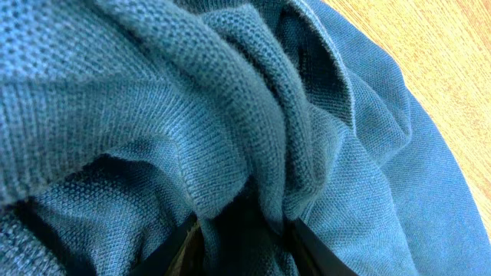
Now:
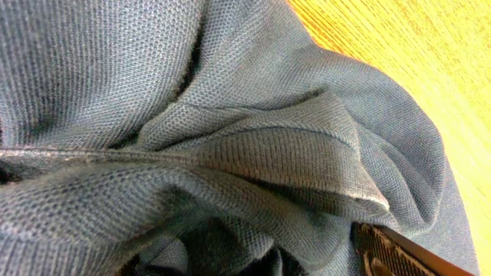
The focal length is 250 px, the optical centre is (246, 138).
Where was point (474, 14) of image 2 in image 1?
[440, 76]
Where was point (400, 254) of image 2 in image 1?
on the gripper
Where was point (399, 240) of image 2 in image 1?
on the gripper
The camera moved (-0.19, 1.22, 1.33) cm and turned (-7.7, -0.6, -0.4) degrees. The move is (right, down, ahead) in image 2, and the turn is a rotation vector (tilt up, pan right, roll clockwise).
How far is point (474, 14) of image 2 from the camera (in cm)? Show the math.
Same point in image 1: (440, 76)
Lens distortion: small
With the camera's turn undone = (440, 76) rotated by (7.7, 0.6, 0.4) degrees = (453, 40)
Parallax in y = 40 - 14 = 26 px
Pixels from centre = 40 - 138 = -98 px
Depth = (focal length * move down - pixels from centre * move ahead) / parallax = (250 * 1.22 - (-98) * 1.33) / 26 = (305 - (-130.34)) / 26 = 435.34 / 26 = 16.7 cm
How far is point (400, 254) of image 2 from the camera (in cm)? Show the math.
Same point in image 1: it moves with the camera, so can't triangulate
Estimated depth ≈ 6.8 cm
